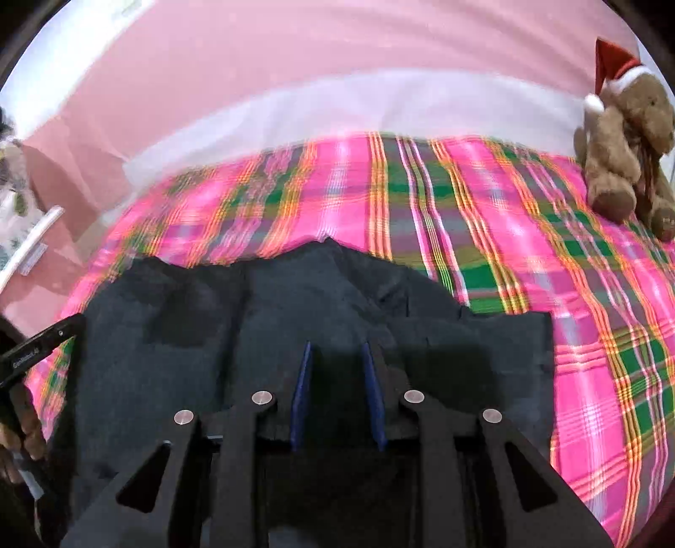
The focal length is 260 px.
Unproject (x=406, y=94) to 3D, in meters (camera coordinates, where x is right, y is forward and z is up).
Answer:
(0.151, 0.433, 0.403)

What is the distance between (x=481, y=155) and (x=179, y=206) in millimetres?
636

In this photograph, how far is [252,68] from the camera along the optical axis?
417 mm

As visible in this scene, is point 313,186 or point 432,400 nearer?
point 432,400

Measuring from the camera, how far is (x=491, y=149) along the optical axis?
42.3 centimetres

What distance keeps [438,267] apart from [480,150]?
356 millimetres

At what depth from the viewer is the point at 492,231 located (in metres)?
0.292

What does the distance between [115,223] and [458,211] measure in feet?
2.720

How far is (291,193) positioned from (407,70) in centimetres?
36.7

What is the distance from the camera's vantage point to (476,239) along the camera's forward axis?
0.937 feet

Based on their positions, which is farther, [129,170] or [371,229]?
[129,170]

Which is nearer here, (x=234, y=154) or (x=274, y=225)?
(x=274, y=225)

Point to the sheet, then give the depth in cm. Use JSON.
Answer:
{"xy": [506, 236], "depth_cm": 28.2}

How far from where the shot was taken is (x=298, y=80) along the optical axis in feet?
1.446

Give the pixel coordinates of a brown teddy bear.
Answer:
[625, 139]

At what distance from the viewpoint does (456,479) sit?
0.133 ft

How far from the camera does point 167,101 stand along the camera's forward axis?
47.0 cm

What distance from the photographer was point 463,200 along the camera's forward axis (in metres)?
0.342

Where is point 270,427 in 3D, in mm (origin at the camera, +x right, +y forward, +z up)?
(-18, 62, -40)
